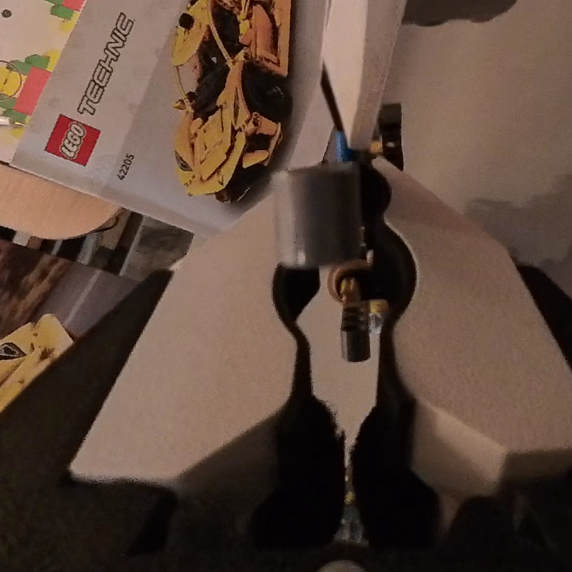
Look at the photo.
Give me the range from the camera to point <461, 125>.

About 29.2 cm from the camera.

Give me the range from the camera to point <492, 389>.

About 7.3 cm from the camera.

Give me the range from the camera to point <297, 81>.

About 41.4 cm from the camera.

